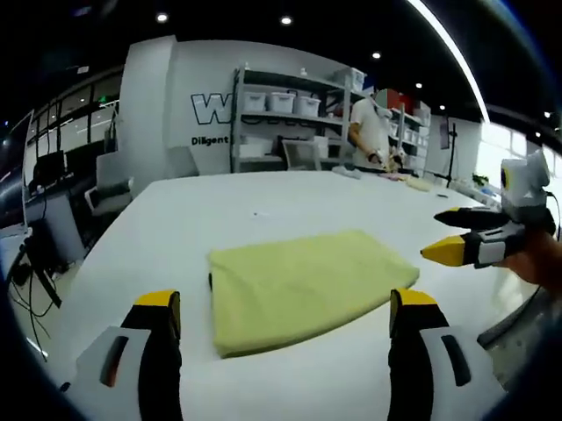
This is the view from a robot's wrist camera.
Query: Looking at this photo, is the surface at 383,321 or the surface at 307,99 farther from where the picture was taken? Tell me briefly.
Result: The surface at 307,99 is the farther one.
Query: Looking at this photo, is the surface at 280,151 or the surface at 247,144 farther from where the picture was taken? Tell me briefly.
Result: The surface at 280,151 is the farther one.
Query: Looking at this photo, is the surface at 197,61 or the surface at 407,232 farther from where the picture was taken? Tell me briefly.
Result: The surface at 197,61 is the farther one.
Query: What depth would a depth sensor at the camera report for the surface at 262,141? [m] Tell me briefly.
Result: 2.31 m, roughly.
